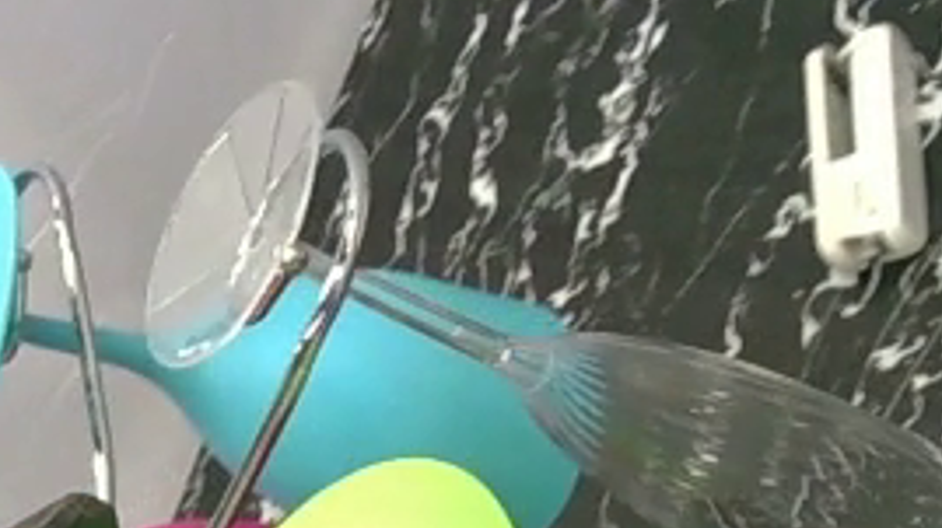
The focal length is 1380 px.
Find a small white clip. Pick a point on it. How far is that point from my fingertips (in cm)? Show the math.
Where the fingertips would meet: at (393, 517), depth ≈ 14.9 cm
Small white clip: at (866, 148), depth ≈ 55.4 cm
Forward = object depth − fingertip depth = 55.4 − 14.9 = 40.5 cm
Right of the fingertips ≈ 16.8 cm
Down from the fingertips ≈ -10.3 cm
Straight-line distance = √(forward² + right² + down²) = √(40.5² + 16.8² + (-10.3)²) = 45.0 cm
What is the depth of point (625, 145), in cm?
69.6
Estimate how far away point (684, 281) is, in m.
0.636
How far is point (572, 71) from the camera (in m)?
0.744
